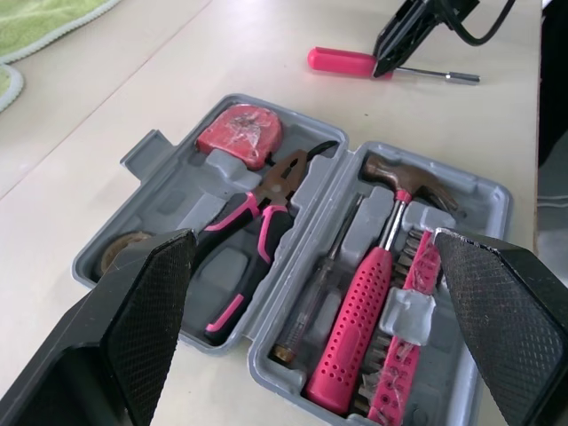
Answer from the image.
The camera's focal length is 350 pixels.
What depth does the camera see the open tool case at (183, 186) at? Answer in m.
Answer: 0.273 m.
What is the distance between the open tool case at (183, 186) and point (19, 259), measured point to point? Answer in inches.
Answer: I get 5.0 in.
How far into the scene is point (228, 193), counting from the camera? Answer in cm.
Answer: I'd say 26.7 cm.
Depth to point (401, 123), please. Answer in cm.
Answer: Point (401, 123) sits about 32.7 cm away.
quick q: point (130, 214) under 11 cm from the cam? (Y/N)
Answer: N
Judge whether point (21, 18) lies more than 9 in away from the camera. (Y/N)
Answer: Y
